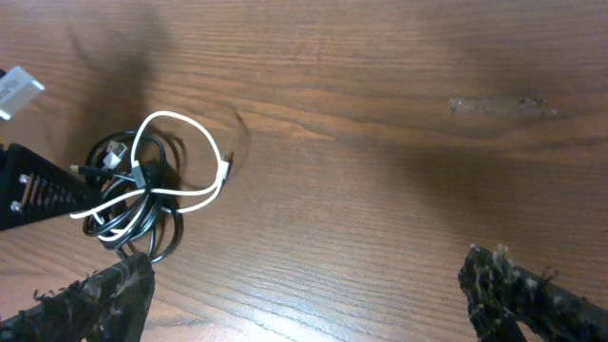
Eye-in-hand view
Of the point at (559, 321) and the point at (379, 327), the more distant from the viewpoint is the point at (379, 327).
The extra depth of the point at (108, 233) over the point at (536, 133) is 3.9cm.
Along the camera's viewing axis, the point at (543, 228) is 23.4cm out.
The point at (543, 228) lies at a distance from the point at (266, 218) of about 22.5cm.
From the look of it, the point at (233, 262) is 28.3cm from the camera.
In this image, the depth of the point at (266, 218) is roughly 28.7cm.
In the real scene, the point at (559, 321) and the point at (536, 133) are separated by 24.9cm, point to point.
